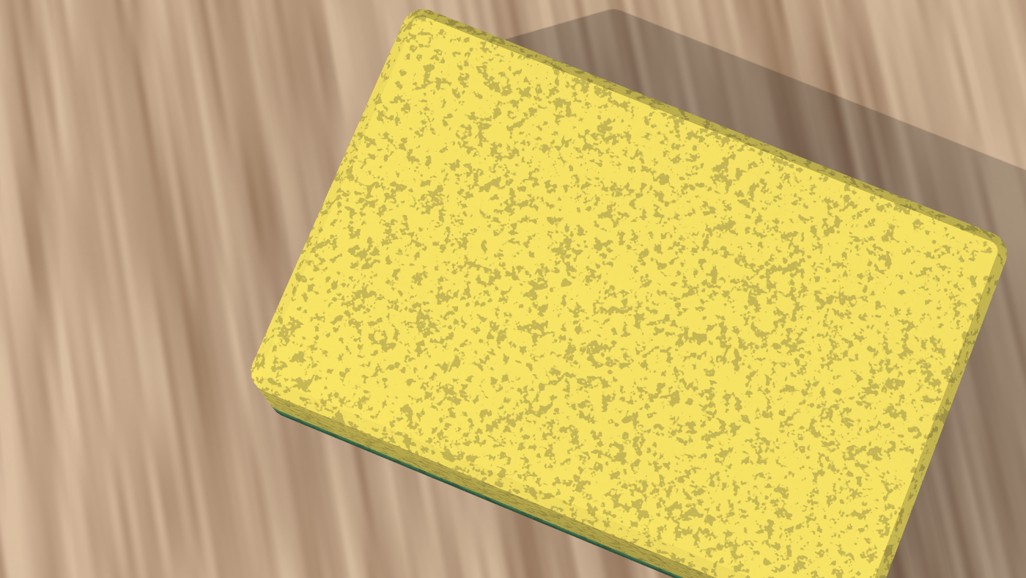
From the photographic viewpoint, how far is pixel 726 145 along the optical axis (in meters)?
0.373

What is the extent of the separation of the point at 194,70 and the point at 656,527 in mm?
125

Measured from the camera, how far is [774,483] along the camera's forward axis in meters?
0.362

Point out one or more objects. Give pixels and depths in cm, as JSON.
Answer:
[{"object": "sponge", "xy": [626, 317], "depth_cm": 36.7}]

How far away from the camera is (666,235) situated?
370 mm

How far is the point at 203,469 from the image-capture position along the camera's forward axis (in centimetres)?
39.5

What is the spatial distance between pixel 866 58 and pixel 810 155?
0.022 meters

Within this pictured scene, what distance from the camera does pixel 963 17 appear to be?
41.2 cm

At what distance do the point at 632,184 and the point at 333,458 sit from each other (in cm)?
7.5

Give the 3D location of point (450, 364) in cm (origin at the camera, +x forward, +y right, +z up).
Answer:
(36.6, -1.0, -1.2)

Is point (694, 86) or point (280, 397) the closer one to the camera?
point (280, 397)

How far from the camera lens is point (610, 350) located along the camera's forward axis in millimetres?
366

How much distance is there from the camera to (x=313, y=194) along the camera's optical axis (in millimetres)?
405

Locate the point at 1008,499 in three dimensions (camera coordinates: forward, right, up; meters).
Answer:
(0.394, 0.088, -0.038)

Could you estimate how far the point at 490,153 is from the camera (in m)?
0.373

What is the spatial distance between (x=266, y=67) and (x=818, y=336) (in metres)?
0.116

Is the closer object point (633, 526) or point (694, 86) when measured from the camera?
point (633, 526)

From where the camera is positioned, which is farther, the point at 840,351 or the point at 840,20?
the point at 840,20
